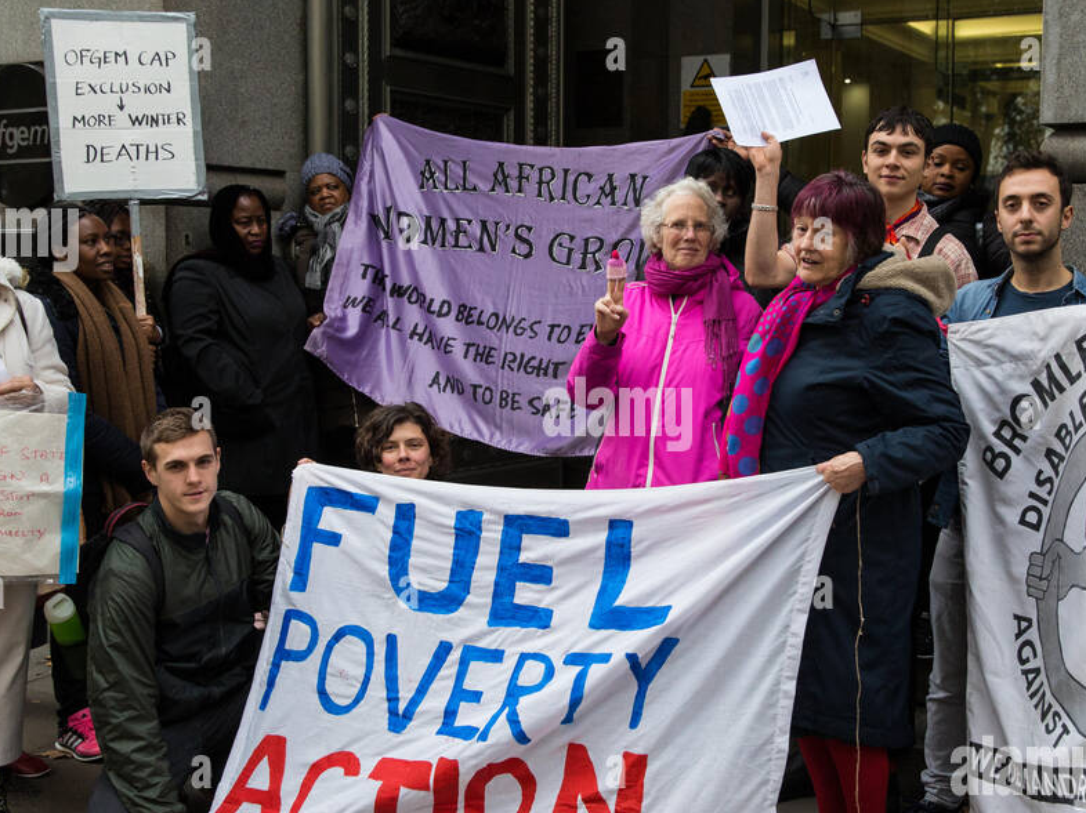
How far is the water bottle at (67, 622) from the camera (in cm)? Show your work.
Opposite edges: (53, 594), (76, 645)
True size ≈ 20.4 cm
Size in the image = √((76 - 53)² + (645 - 594)²) = 56 px
Focal length ≈ 1480 px
Depth = focal length × true size / size in the image = 1480 × 20.4 / 56 = 539.1 cm
